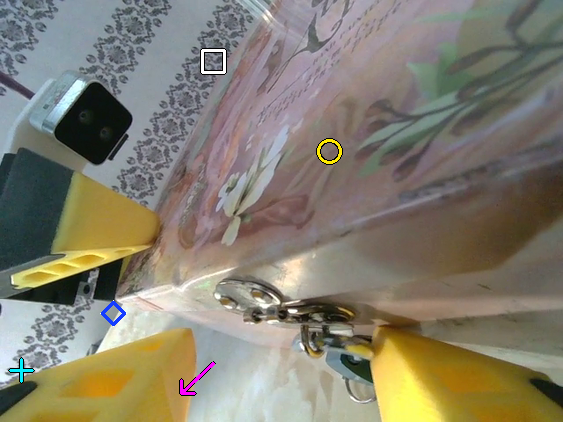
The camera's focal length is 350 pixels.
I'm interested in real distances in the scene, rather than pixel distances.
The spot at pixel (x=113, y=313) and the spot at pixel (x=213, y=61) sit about 51.4cm from each other.
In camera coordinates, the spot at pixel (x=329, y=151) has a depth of 6.0cm.
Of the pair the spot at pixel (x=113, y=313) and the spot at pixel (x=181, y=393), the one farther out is the spot at pixel (x=113, y=313).
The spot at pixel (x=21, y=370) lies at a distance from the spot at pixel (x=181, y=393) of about 70.7cm.
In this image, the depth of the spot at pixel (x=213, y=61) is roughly 66.2cm.
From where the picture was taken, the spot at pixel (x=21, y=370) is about 59.5cm away.
